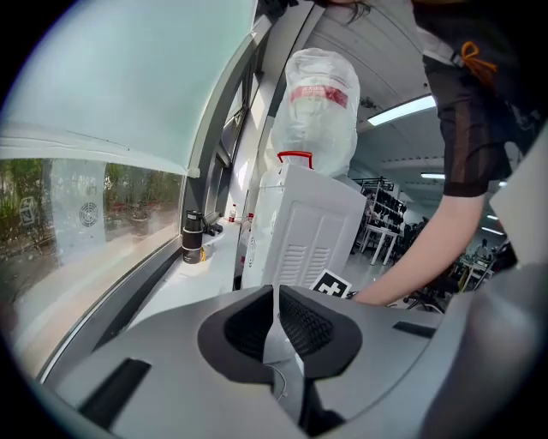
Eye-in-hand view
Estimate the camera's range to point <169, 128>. 351mm
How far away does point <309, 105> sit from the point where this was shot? 280mm
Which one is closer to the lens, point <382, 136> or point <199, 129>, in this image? point <199, 129>
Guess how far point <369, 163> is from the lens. 3411mm
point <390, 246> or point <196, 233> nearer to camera point <196, 233>
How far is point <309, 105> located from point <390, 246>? 3199mm
